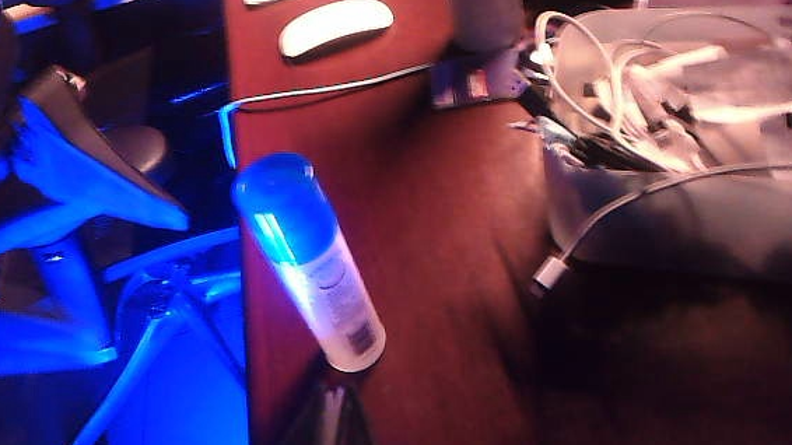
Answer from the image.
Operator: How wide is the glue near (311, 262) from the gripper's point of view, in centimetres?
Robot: 3.8 cm
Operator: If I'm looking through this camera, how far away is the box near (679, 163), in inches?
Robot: 13.6 in
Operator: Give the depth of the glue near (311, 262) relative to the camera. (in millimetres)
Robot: 301 mm
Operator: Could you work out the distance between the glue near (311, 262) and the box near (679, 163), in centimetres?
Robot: 20.4 cm
